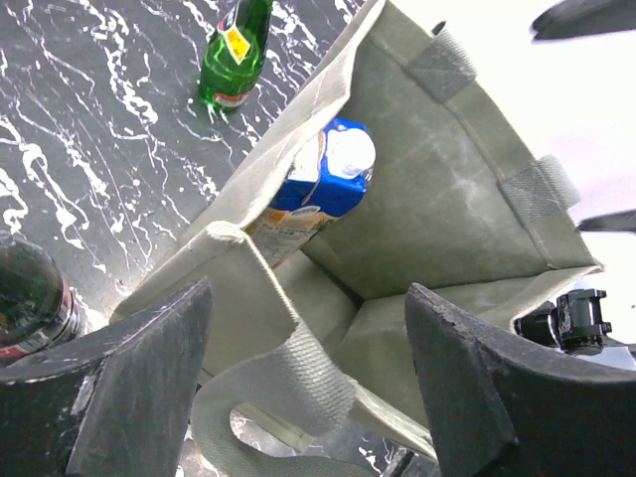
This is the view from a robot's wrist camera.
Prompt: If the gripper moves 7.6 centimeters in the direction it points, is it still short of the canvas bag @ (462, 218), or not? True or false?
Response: True.

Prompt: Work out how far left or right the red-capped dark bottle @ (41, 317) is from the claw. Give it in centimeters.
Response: Left by 14.1 centimeters.

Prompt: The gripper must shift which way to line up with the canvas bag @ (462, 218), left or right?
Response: Right.

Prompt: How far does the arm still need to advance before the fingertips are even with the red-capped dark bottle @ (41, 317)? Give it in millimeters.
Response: About 18 millimeters.

